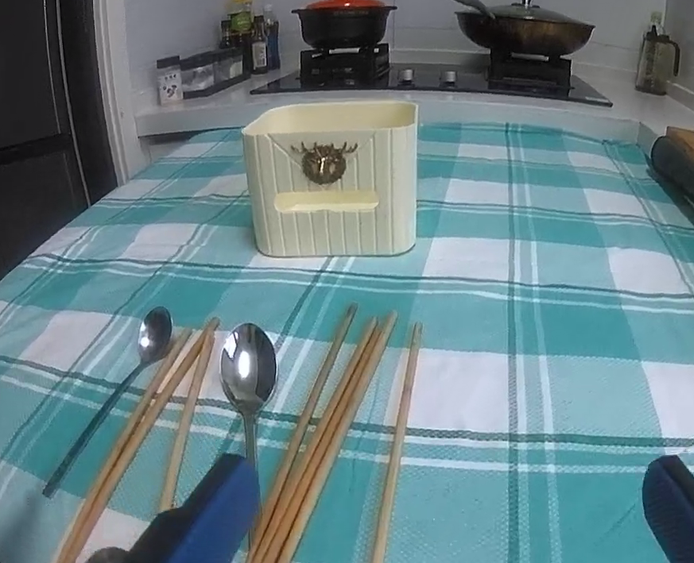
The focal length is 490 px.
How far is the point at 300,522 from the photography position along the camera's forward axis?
0.743ft

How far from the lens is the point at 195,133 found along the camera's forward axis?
0.966 meters

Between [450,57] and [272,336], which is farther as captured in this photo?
[450,57]

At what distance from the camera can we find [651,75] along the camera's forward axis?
3.331 feet

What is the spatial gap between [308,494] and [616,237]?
16.11 inches

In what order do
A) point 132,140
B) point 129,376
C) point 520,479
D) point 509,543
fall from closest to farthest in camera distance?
point 509,543 < point 520,479 < point 129,376 < point 132,140

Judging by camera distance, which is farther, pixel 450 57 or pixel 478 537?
pixel 450 57

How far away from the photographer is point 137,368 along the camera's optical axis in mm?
348

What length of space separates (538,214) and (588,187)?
0.129 metres

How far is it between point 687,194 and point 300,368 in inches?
20.50

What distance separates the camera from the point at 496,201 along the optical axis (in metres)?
0.553

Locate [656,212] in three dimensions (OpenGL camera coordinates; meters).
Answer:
(0.382, 0.094, -0.521)

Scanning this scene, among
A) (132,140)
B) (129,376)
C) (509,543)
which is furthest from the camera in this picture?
(132,140)

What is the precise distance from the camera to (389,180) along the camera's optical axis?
0.419 m

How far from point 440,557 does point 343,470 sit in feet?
0.246

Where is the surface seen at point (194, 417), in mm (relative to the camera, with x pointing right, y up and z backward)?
(-102, -85, -300)

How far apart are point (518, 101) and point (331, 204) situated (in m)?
0.559

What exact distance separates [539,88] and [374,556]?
970mm

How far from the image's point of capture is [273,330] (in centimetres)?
37.4

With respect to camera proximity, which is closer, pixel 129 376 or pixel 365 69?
pixel 129 376

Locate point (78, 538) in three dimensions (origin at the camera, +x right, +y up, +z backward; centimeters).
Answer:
(-16.1, -13.8, -21.9)

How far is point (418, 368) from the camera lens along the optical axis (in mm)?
325

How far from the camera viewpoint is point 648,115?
764 millimetres
